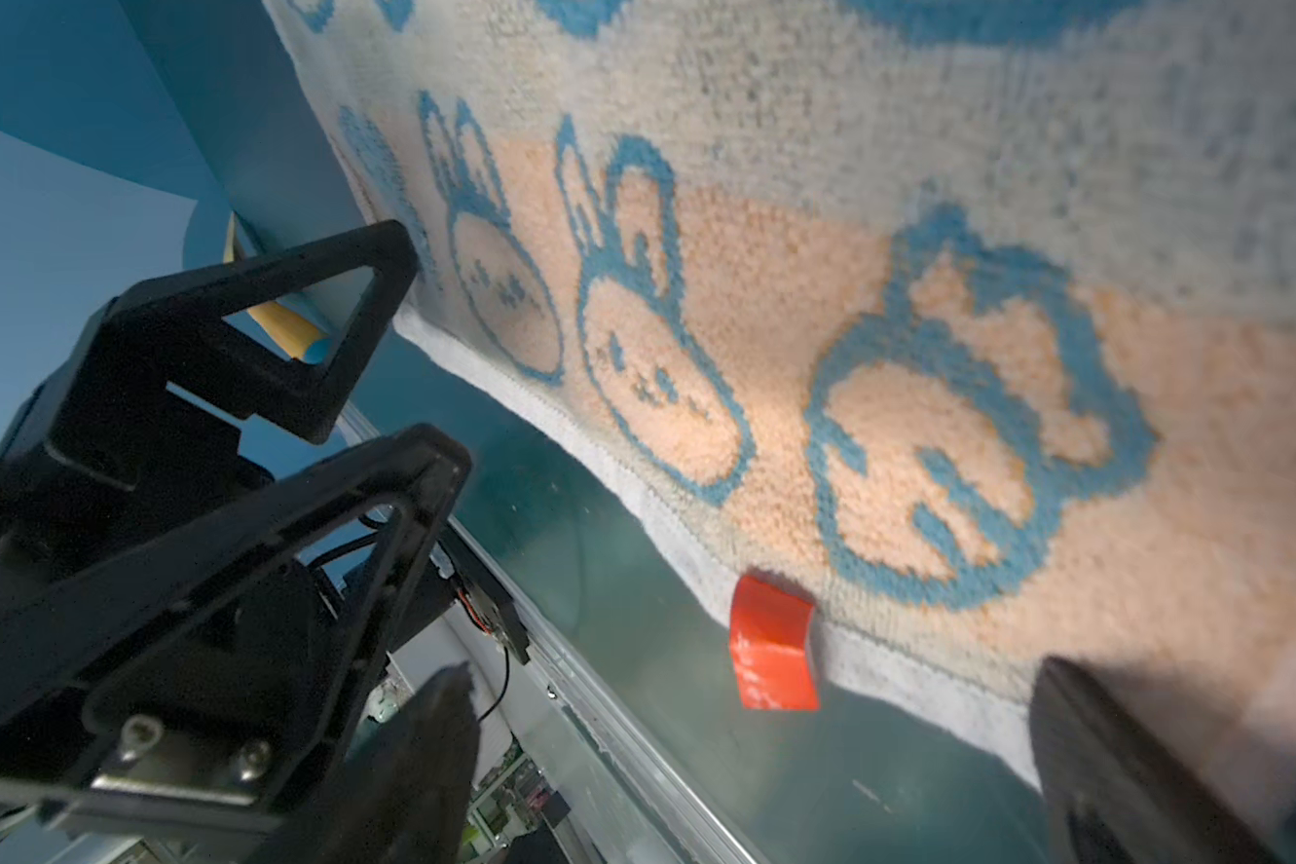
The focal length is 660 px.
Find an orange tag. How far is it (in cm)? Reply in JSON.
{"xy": [770, 619], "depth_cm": 12.6}
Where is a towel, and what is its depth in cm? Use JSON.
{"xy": [965, 169], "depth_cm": 6.6}
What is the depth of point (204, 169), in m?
0.56
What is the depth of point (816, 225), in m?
0.08
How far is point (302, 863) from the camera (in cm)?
6.2
